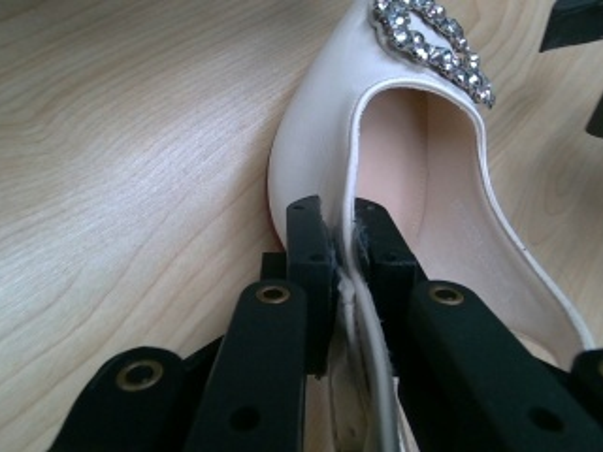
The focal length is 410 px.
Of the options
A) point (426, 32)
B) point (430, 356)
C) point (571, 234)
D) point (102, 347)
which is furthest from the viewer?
point (571, 234)

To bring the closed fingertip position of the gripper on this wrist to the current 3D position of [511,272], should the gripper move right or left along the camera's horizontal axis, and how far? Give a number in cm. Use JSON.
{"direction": "right", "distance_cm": 5.8}

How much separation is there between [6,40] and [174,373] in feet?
0.437

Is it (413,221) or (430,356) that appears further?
(413,221)

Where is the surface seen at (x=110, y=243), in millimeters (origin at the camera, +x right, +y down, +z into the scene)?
(-61, 6, 128)

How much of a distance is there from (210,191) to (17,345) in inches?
2.95

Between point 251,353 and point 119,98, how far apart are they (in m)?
0.118

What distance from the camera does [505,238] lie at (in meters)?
0.130

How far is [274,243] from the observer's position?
6.12 inches

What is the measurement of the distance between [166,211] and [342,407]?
0.291 ft

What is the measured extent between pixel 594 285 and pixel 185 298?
0.800 ft

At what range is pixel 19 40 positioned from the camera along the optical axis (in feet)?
0.433

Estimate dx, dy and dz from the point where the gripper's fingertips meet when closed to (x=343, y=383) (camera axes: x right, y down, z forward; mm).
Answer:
(2, 25, -30)

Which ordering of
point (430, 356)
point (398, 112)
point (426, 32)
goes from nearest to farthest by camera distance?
point (430, 356) < point (426, 32) < point (398, 112)

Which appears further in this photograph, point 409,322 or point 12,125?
point 12,125

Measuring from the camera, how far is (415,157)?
168 mm

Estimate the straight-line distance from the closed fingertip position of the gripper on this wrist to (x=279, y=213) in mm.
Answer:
30

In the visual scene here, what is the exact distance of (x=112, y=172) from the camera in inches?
5.29

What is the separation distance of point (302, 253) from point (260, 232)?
0.234 ft

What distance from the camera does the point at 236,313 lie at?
6.9cm

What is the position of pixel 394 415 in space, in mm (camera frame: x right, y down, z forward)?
(16, 33, 71)

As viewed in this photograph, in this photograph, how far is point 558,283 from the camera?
9.16 inches

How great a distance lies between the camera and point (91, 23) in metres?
0.145

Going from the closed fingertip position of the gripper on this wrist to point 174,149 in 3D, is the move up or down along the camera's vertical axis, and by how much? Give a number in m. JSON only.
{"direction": "up", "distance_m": 0.035}

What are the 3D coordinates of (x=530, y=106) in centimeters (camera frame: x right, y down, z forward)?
(15.1, -7.9, 27.1)

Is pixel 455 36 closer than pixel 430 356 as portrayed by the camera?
No

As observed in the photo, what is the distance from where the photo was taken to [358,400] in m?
0.080
